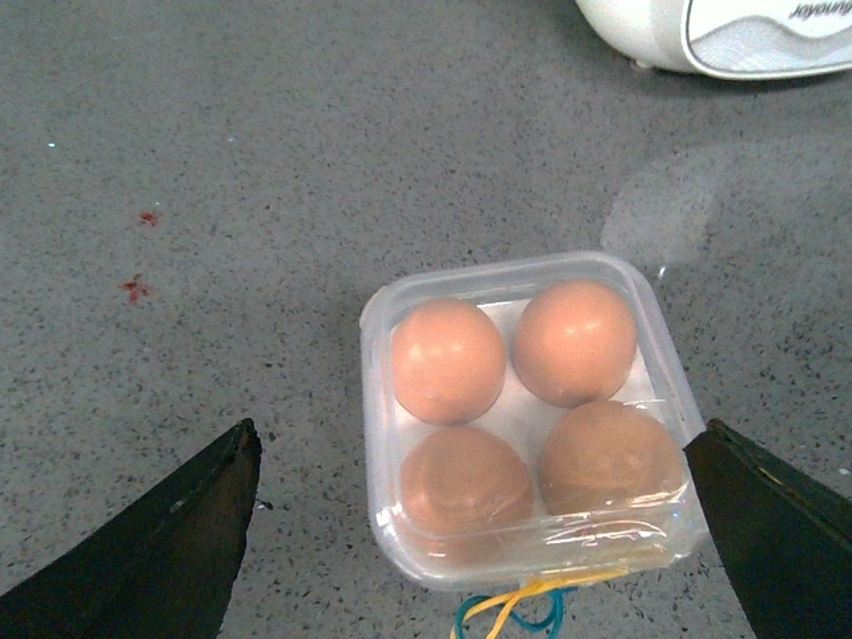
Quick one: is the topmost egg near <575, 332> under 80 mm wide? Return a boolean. True
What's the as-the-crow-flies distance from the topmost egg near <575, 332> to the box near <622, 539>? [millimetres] 61
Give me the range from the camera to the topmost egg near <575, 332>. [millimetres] 167
